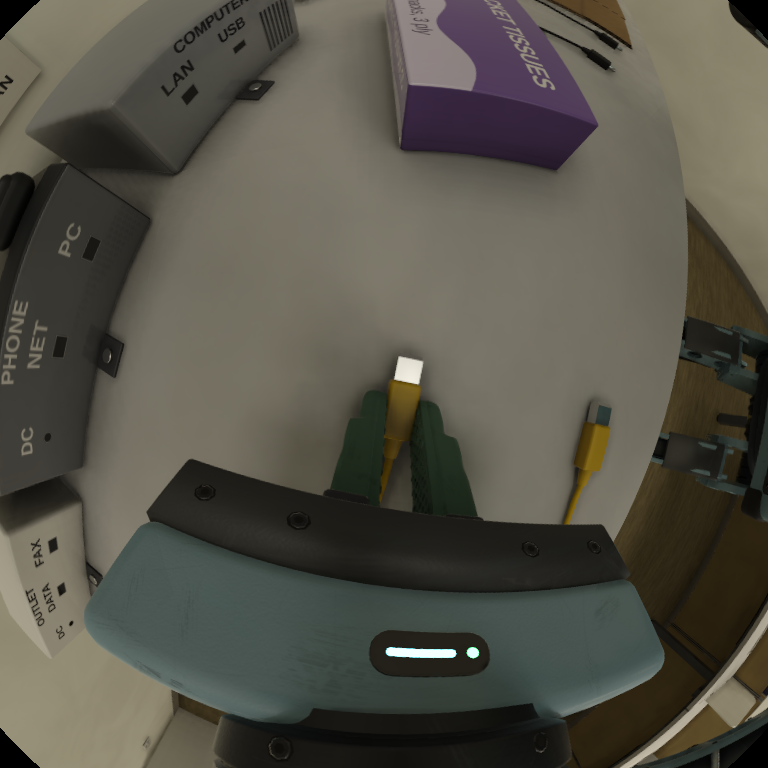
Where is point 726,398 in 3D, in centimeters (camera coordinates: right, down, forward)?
(192.4, 8.1, 97.2)

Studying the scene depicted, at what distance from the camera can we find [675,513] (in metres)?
0.977

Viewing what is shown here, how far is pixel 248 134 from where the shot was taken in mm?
148

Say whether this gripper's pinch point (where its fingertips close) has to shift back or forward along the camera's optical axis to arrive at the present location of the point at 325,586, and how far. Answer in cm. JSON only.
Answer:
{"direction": "back", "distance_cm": 10.9}

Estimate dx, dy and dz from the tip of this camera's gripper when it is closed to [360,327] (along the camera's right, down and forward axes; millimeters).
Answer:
(-19, -43, 3)

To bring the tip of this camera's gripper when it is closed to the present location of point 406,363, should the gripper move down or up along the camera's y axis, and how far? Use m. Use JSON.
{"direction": "up", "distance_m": 0.024}

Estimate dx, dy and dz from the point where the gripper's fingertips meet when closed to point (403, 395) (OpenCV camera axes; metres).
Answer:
(0.002, -0.009, -0.008)

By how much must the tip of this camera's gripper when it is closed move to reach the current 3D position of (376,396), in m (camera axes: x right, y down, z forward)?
(-0.011, -0.009, -0.012)

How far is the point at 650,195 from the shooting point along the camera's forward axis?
159 millimetres

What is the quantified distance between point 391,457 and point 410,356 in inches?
1.96

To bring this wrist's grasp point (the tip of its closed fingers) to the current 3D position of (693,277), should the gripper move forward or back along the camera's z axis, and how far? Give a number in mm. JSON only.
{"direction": "forward", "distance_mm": 788}

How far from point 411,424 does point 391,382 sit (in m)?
0.022

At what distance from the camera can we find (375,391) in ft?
0.473

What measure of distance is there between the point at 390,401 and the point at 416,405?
0.012m

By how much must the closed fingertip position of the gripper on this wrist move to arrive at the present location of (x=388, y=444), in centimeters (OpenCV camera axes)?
(-0.5, 1.5, -0.4)

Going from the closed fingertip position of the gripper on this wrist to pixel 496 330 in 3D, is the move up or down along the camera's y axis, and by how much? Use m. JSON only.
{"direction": "up", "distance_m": 0.043}

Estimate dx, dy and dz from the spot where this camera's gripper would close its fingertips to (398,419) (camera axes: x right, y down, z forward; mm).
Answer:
(0, 2, -8)

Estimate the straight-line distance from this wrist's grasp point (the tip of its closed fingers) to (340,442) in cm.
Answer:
3.4

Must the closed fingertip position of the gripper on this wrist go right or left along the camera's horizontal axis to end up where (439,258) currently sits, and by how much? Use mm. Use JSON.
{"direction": "right", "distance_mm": 23}

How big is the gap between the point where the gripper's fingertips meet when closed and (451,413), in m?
0.029
